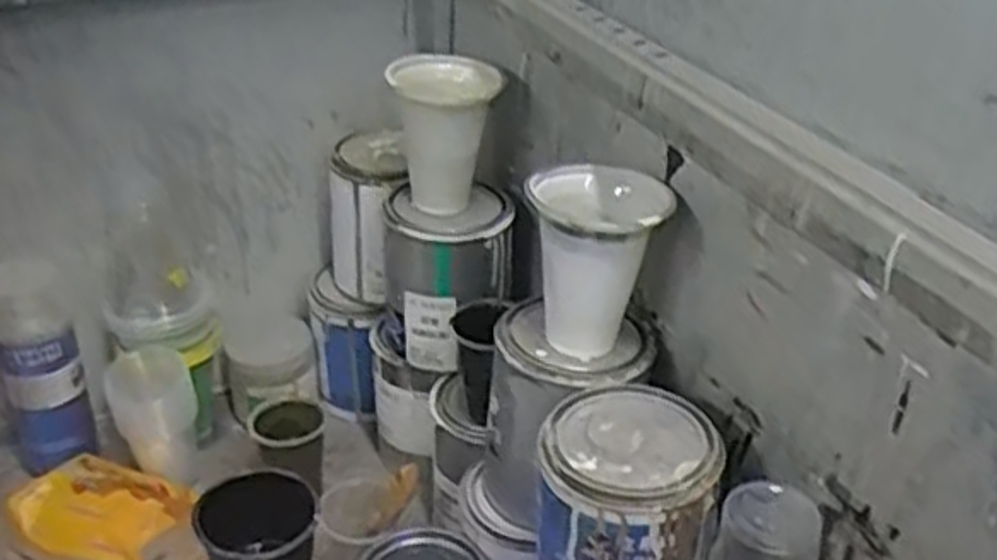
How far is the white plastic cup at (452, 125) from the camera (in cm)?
86.5
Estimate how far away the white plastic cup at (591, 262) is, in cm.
69.6
